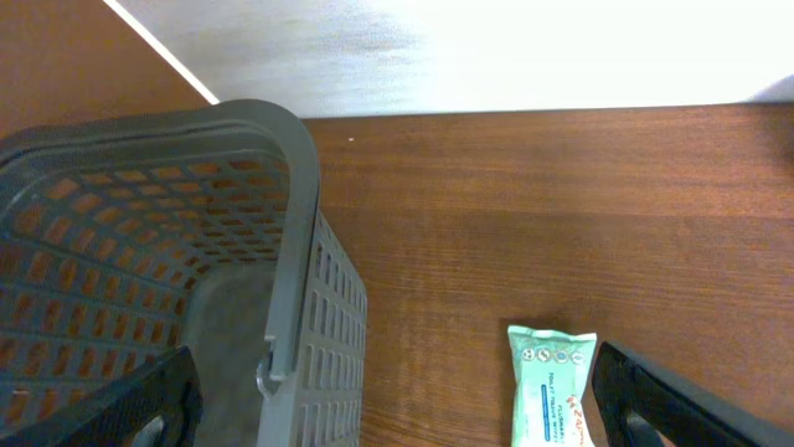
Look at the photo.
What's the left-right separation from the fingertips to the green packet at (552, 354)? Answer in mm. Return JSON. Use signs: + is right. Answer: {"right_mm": 152}
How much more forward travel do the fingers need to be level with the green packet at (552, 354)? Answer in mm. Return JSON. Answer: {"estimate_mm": 229}
